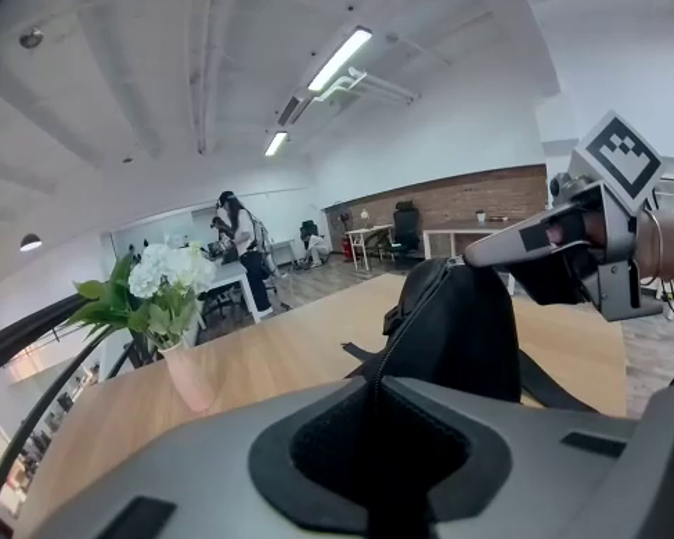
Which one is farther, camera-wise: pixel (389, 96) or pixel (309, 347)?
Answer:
pixel (389, 96)
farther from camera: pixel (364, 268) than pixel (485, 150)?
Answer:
yes
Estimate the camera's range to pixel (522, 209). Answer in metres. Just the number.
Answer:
1.89
